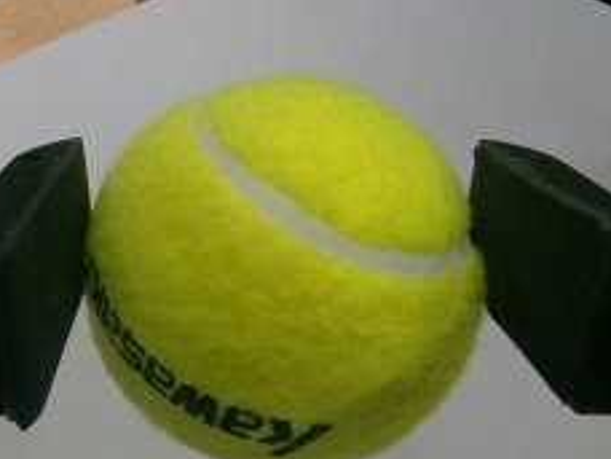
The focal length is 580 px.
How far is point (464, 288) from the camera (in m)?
0.088
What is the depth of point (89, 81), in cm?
34.8
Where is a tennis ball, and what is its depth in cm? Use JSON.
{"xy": [282, 272], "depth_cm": 7.5}
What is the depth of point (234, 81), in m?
0.358
